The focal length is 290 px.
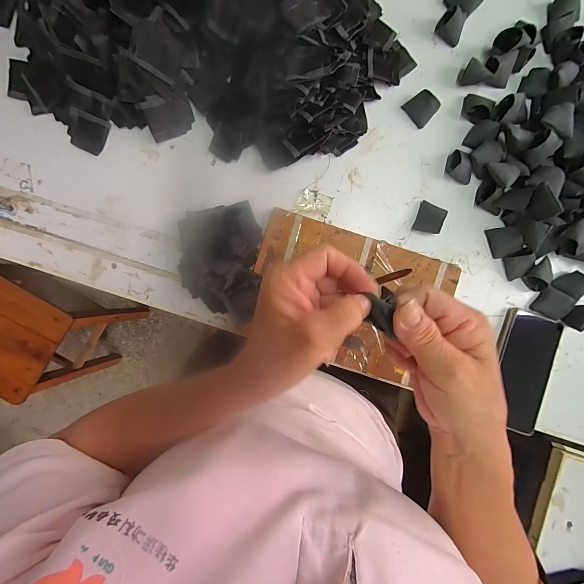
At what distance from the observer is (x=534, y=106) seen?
1.362 feet

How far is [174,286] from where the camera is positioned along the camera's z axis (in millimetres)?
405

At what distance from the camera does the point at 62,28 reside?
0.351m

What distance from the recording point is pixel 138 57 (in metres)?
0.352

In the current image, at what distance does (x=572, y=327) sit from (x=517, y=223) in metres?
0.160

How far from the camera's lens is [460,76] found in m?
0.419

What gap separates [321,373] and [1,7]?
68.4cm

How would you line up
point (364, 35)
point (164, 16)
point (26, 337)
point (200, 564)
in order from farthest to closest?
point (26, 337), point (364, 35), point (164, 16), point (200, 564)

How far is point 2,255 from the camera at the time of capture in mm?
405

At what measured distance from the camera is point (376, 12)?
406 millimetres

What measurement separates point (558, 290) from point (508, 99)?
270 millimetres

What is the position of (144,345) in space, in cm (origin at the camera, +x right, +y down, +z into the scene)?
(-59.9, 21.7, 117.9)

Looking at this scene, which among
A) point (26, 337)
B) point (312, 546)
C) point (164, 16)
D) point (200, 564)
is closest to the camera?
point (200, 564)

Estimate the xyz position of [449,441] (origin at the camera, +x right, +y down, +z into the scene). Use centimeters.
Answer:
(11.0, 10.4, 20.2)

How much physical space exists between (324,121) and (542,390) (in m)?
0.471

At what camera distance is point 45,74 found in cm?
38.7

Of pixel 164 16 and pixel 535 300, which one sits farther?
pixel 535 300

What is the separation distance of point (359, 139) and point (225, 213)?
0.219m

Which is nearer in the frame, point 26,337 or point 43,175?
point 43,175

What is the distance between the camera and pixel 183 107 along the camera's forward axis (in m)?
0.397

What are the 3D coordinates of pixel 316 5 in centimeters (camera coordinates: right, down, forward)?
(3.2, -37.3, 37.8)

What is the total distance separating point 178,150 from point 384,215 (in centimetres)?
30.8

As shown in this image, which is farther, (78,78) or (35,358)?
(35,358)
